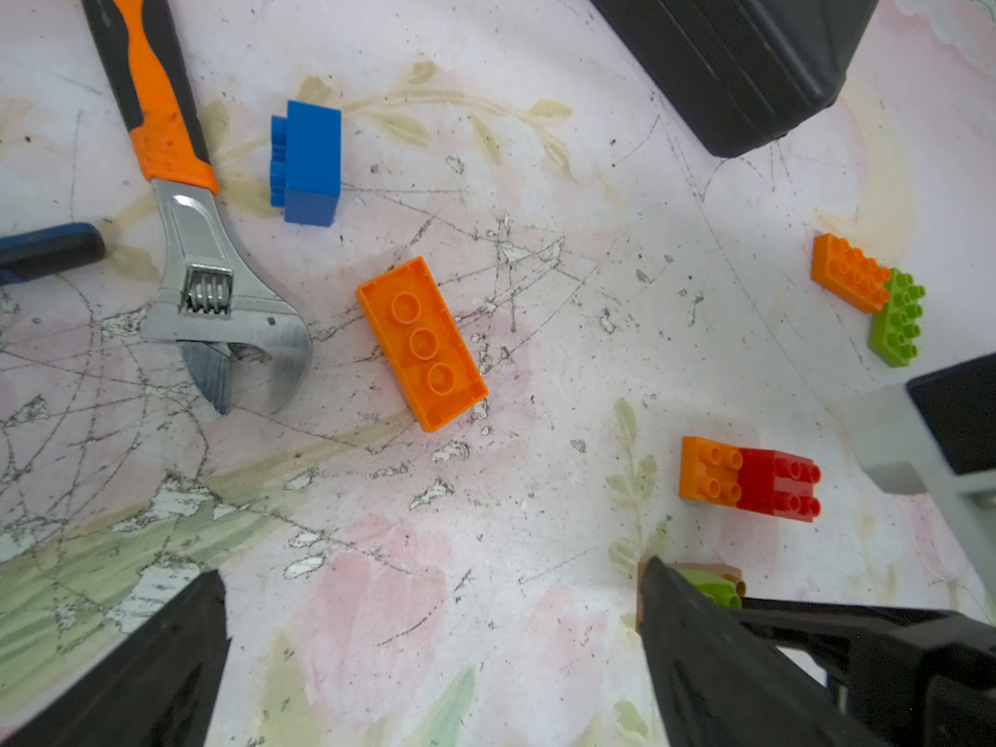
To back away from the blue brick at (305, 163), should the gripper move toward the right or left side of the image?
right

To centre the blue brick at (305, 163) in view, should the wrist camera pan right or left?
left

